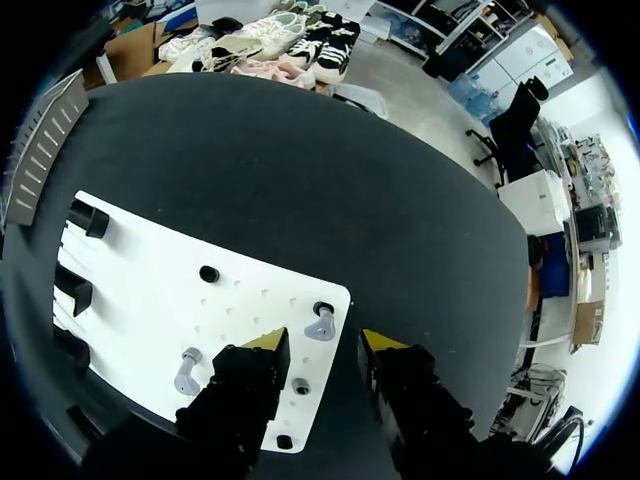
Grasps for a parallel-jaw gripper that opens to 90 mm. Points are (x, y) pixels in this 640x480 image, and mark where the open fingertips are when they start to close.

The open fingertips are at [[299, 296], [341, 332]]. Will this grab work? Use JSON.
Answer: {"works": true}

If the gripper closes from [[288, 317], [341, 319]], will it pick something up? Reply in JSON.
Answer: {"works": true}

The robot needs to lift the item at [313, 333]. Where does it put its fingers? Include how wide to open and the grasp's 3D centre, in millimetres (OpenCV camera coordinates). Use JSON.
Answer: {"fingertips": [[298, 300], [336, 335]], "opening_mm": 37, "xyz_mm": [-4, 45, 136]}

